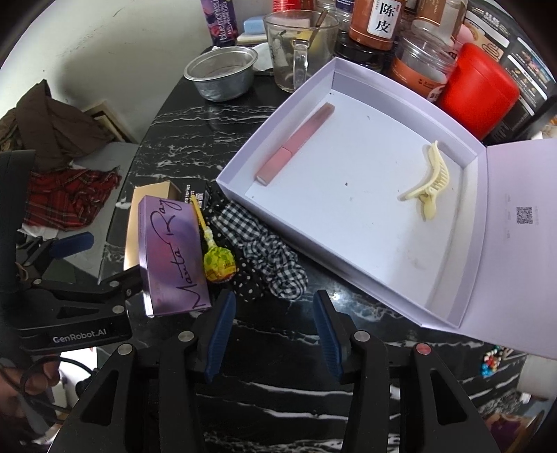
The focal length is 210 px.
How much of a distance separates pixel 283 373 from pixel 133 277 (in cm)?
14.6

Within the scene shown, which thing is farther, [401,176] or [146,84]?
[146,84]

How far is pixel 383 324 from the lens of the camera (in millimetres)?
168

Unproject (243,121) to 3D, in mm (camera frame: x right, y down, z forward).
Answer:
(-38, -141, 233)

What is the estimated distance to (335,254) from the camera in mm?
131

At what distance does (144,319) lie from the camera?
181 mm

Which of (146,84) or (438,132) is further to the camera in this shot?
(146,84)

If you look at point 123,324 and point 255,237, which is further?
point 255,237

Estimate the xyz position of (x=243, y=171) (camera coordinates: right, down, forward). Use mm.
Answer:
(-26, -56, 173)

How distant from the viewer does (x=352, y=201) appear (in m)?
0.194

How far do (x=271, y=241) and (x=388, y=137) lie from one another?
193 millimetres

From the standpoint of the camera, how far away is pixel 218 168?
21.7cm

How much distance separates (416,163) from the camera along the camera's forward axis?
0.660 feet

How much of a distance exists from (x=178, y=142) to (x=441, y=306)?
1.117ft

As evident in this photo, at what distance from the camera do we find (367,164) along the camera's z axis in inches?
8.00

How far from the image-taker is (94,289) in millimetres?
89

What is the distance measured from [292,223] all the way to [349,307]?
91 millimetres

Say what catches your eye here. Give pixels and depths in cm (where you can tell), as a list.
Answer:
- open white box (348, 209): 19.2 cm
- purple box (171, 254): 14.3 cm
- pink tube (296, 143): 20.4 cm
- red canister (477, 91)
- lollipop (219, 261): 16.0 cm
